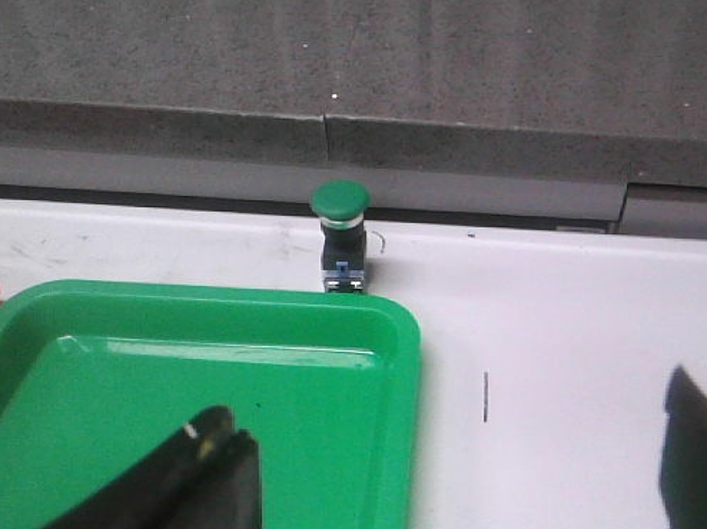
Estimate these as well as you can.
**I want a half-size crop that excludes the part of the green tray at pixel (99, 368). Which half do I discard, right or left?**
left

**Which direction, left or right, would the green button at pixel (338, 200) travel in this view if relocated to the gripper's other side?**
right

